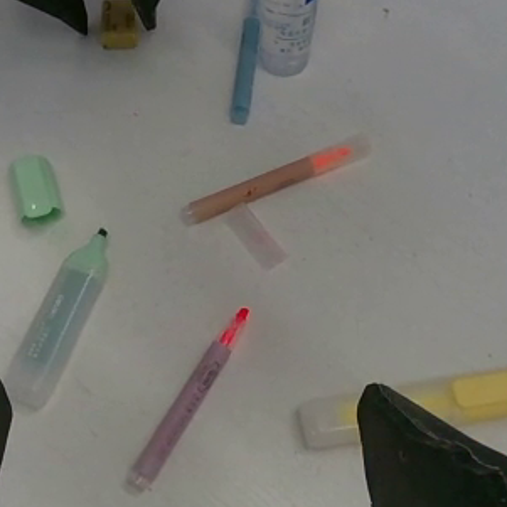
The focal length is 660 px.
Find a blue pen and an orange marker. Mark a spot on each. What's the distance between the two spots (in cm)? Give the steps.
Blue pen: at (251, 26), depth ≈ 42.7 cm
Orange marker: at (352, 149), depth ≈ 38.9 cm
Gap across the image ≈ 10.7 cm
Depth gap = 42.7 - 38.9 = 3.8 cm
Straight-line distance = √(gap across the image² + depth gap²) = √(10.7² + 3.8²) = 11.4 cm
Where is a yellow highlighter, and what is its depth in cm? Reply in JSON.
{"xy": [499, 393], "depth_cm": 31.7}
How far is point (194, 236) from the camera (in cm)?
36.9
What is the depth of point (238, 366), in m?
0.34
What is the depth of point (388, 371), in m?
0.34
